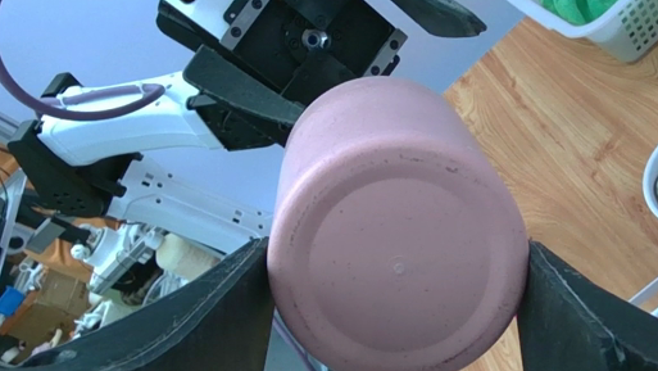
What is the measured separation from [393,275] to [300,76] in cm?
22.3

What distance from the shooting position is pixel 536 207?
0.604m

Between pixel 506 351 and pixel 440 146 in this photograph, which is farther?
pixel 506 351

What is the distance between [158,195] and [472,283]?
1.789 ft

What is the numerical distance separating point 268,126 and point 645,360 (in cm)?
27.5

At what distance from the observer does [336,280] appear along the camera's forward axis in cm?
12.3

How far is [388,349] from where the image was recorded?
126mm

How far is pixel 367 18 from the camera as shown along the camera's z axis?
0.337 m

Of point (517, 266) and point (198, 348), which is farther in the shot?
point (517, 266)

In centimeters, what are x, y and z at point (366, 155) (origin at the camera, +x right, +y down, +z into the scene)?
(0.8, -0.6, 11.5)

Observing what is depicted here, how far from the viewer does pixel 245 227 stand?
655 mm

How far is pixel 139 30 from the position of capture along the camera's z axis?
2.785 ft

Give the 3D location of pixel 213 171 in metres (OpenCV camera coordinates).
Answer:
(-0.193, -0.024, 0.971)

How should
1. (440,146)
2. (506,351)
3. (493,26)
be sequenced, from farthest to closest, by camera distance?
(493,26), (506,351), (440,146)

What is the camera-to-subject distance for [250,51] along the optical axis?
12.93 inches

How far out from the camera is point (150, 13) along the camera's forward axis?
834 millimetres

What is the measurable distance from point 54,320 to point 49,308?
0.088 metres

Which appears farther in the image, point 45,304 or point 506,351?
point 45,304

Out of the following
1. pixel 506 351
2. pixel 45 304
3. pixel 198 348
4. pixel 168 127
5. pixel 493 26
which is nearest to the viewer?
pixel 198 348

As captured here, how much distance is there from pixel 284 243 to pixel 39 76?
883mm

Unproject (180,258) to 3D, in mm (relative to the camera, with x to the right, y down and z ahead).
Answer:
(-261, 130, 1024)

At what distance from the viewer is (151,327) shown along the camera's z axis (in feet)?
0.291

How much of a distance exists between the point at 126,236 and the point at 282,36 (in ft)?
4.262
